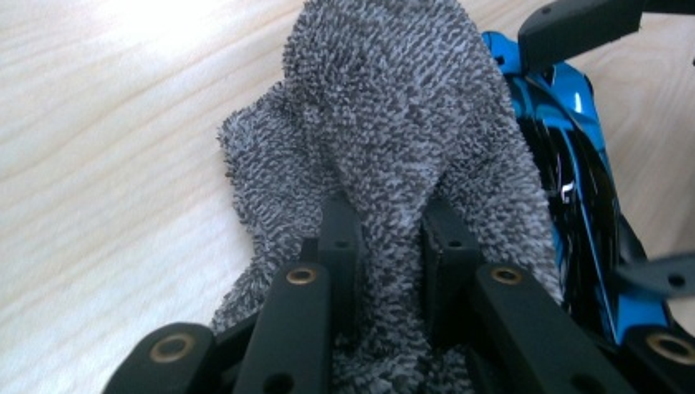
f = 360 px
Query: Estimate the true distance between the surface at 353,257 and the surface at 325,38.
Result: 2.0 inches
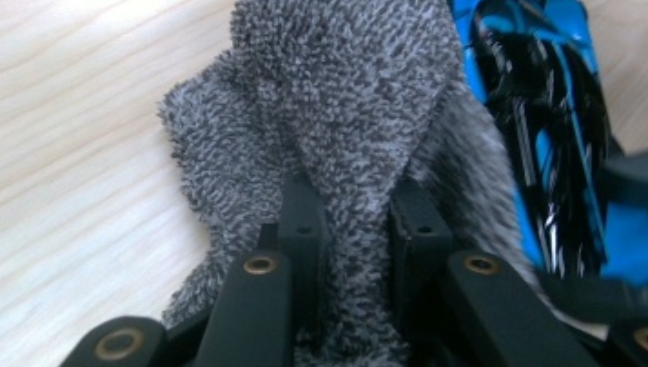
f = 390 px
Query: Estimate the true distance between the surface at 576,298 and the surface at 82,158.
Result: 5.5 inches
